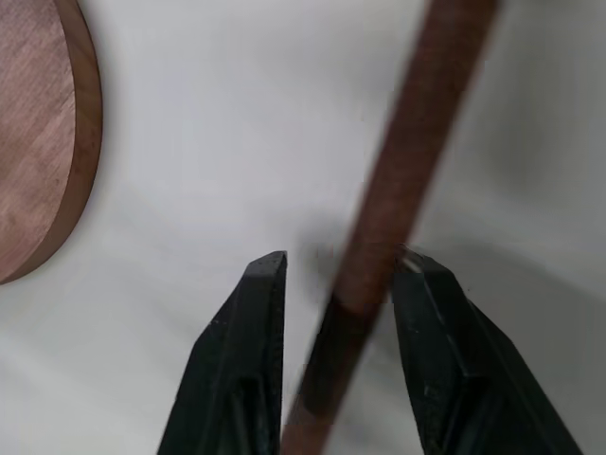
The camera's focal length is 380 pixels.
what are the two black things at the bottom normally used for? they're used for gripping and holding objects.
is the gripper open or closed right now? it's open
Which is farther from the spot the photo was taken from, the rod @ <398, 179> or the spot at pixel <115, 321>? the spot at pixel <115, 321>
Of the spot at pixel <204, 349> and the spot at pixel <101, 176>, which has the smaller depth? the spot at pixel <204, 349>
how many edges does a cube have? twelve edges
what is distance of the spot at pixel <31, 256> to the camera 134 mm
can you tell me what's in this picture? a long reddish-brown rod runs between two black gripper fingers over a white surface, with part of a round wooden object at the upper left.
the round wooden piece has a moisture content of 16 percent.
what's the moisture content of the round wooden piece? its moisture content is 16 percent.
